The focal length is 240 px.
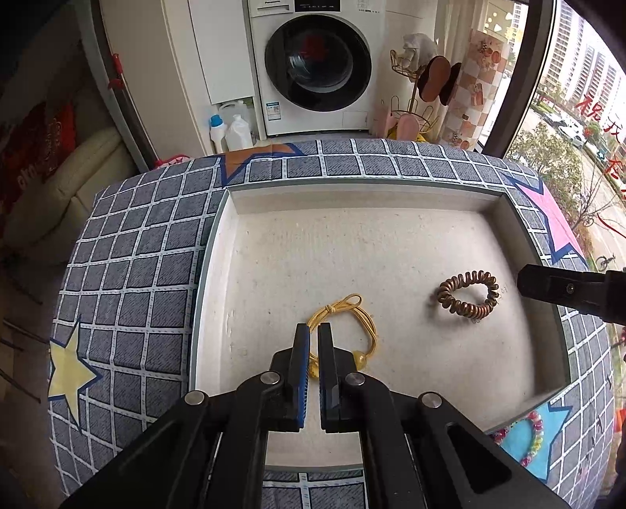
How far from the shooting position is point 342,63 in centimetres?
79.7

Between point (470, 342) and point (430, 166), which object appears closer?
point (470, 342)

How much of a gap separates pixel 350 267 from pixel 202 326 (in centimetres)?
12.0

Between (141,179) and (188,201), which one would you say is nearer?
(188,201)

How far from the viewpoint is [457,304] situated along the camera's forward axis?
0.15m

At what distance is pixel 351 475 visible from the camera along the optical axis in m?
0.11

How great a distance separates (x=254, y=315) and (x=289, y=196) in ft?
0.35

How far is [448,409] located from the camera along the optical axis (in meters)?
0.06

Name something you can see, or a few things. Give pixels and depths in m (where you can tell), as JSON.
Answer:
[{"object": "colourful bead bracelet", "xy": [529, 436]}, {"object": "yellow cord bracelet", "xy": [361, 325]}, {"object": "washing machine", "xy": [316, 73], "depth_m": 0.877}, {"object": "brown spiral hair tie", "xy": [467, 299]}, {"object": "shallow beige tray", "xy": [391, 243], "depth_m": 0.205}]

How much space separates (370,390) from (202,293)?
13.0 centimetres

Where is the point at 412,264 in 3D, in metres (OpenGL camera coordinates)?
(0.083, -0.008, -0.193)

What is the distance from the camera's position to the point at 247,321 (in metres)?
0.17

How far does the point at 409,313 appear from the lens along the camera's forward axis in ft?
0.56

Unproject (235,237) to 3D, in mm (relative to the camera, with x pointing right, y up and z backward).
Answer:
(-71, 16, -215)

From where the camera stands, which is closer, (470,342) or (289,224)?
(470,342)

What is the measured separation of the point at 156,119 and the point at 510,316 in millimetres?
1143

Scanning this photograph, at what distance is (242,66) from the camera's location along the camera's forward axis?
0.89 meters

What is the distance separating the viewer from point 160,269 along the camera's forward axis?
203mm
